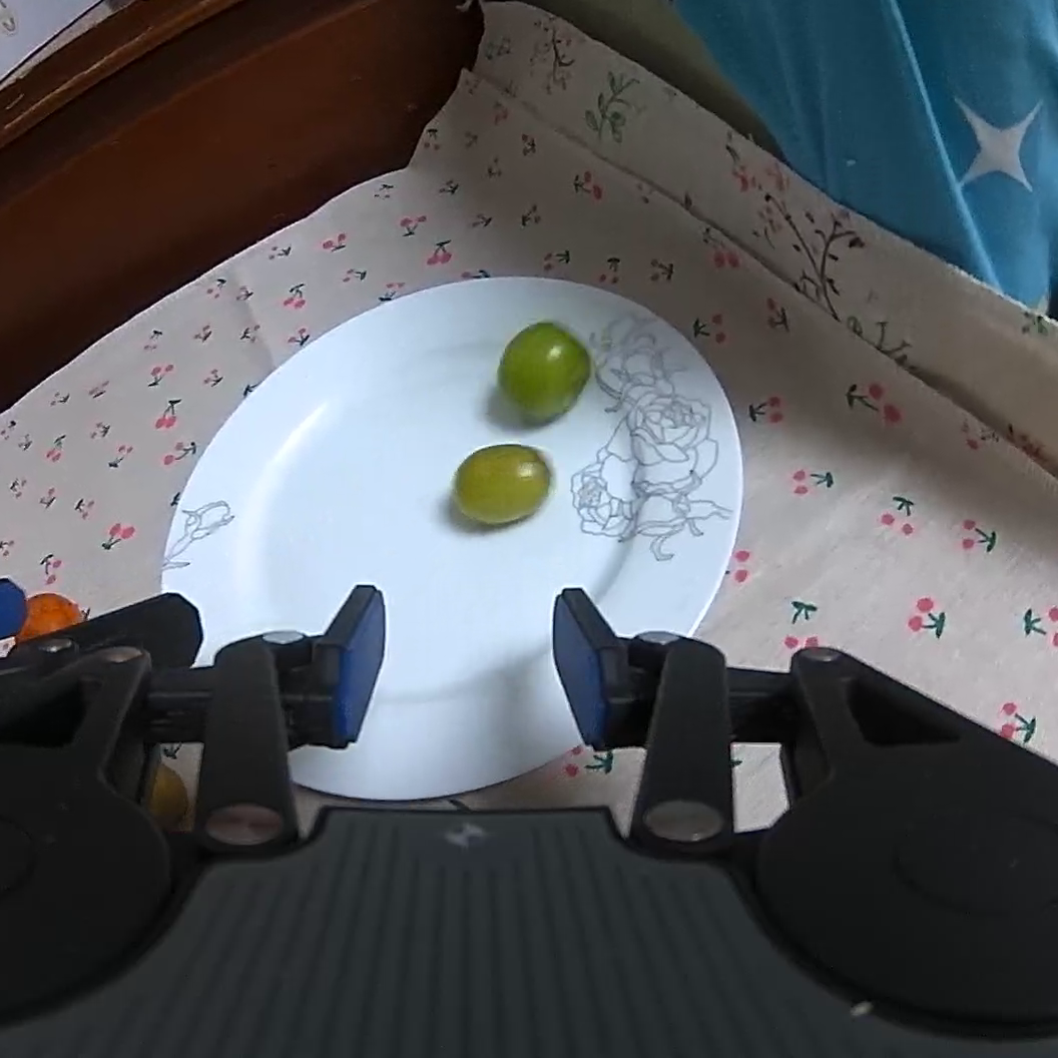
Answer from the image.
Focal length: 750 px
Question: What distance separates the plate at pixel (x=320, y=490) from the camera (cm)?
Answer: 27.7 cm.

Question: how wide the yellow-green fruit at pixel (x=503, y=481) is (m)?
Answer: 0.030 m, roughly.

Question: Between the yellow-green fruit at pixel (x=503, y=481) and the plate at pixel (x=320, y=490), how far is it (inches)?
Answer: Straight line: 3.2 in.

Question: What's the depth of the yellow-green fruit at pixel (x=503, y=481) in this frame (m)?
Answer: 0.228 m, roughly.

